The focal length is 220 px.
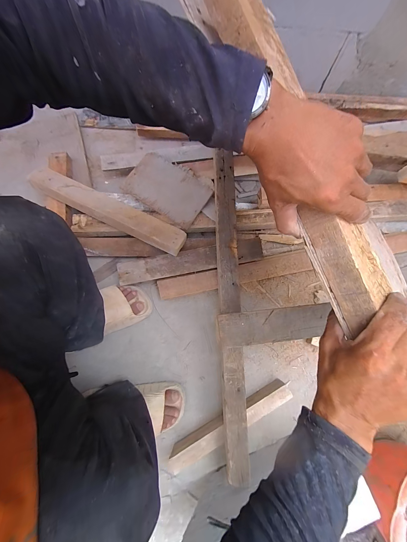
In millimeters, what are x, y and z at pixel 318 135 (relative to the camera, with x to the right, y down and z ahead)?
(101, -119, 196)

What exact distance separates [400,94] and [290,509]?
3.827 ft

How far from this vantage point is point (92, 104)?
205mm

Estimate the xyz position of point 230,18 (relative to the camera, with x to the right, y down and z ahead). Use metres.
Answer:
(0.030, -0.281, 0.248)

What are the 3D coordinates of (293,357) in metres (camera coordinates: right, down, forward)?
(0.269, 0.258, 0.663)

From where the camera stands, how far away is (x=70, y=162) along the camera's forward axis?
75.9 centimetres

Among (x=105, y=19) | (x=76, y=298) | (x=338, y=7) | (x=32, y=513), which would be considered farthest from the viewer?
(x=338, y=7)

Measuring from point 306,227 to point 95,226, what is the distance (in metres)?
0.611

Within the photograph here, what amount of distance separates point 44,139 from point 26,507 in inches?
39.49

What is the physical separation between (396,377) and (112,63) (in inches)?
14.29

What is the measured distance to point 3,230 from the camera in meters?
0.250

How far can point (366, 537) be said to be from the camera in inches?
21.18

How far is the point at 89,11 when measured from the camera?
0.162m

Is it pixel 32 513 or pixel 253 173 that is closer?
pixel 32 513

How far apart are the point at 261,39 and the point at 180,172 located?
0.494 meters

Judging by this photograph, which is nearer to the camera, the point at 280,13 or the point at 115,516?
the point at 115,516

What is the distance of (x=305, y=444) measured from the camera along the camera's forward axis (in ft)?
0.783

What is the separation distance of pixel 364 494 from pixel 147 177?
3.030 ft

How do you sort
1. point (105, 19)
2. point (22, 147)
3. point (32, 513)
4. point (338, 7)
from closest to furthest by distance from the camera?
point (105, 19) < point (32, 513) < point (338, 7) < point (22, 147)

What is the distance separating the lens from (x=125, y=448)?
26.9cm

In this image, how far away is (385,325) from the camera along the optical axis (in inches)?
8.56

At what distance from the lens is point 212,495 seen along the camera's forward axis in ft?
1.680
